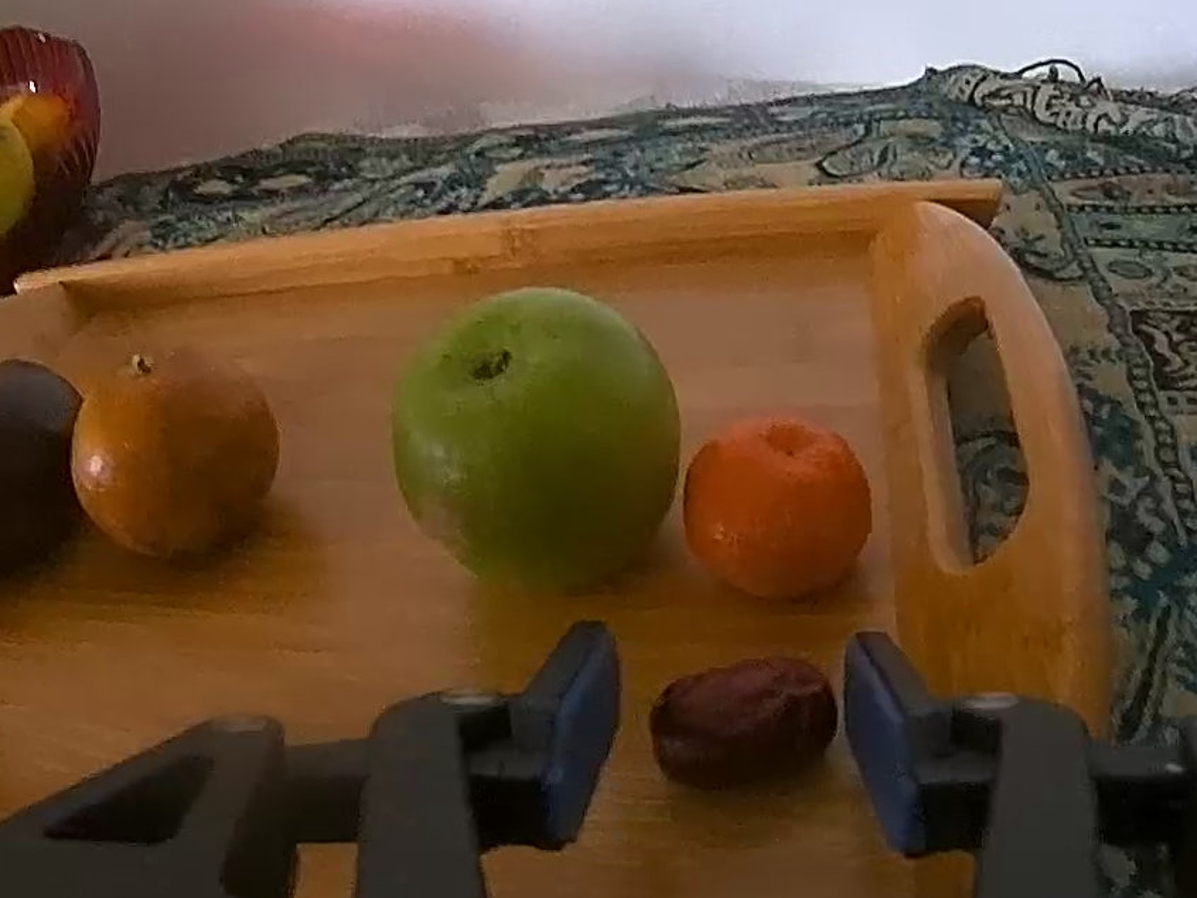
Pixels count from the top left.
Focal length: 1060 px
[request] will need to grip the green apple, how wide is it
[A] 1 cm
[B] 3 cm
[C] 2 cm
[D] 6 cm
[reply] D
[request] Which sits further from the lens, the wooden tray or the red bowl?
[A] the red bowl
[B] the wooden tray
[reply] A
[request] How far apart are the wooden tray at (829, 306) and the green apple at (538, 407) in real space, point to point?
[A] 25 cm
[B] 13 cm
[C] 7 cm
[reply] B
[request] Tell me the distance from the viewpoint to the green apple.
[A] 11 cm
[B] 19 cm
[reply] B
